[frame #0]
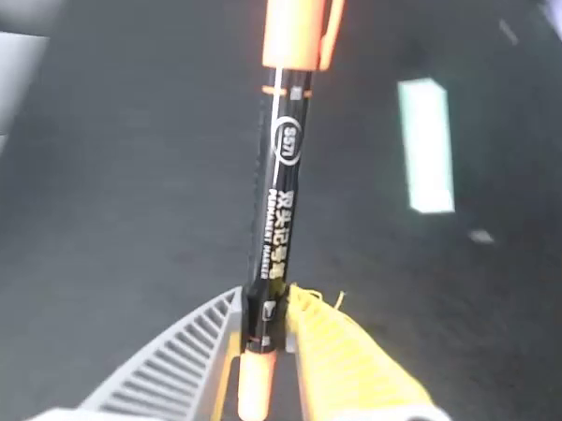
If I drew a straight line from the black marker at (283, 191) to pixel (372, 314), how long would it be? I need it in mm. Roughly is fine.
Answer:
149 millimeters
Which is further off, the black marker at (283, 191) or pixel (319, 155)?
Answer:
Pixel (319, 155)
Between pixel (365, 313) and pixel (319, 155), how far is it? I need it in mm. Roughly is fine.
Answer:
94 millimeters
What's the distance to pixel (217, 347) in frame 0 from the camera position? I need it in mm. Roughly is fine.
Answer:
103 millimeters
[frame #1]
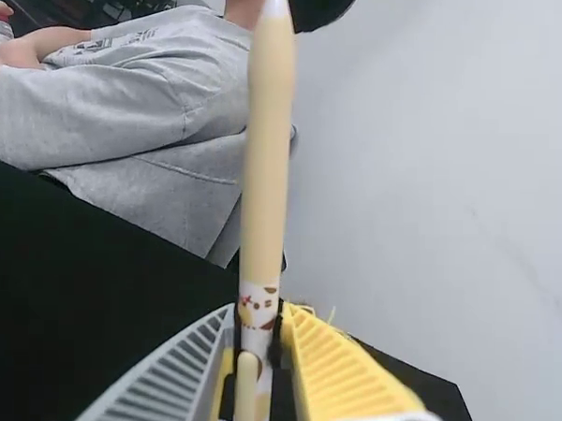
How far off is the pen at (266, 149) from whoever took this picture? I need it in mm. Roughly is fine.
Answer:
114 millimeters
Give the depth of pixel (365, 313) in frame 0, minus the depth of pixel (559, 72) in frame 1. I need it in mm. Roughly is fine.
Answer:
-475 millimeters
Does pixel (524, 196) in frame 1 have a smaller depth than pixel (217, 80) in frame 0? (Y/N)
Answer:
N
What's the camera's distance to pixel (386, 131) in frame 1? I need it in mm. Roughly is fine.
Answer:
995 millimeters
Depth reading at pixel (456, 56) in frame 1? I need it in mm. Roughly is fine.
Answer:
890 millimeters
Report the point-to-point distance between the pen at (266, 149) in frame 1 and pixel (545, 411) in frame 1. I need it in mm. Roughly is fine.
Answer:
695 millimeters
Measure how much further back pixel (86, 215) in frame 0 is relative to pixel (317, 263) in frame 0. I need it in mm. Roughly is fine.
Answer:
50 millimeters
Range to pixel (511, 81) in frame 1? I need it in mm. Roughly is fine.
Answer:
783 millimeters
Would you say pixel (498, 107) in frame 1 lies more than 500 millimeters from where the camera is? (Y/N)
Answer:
Y
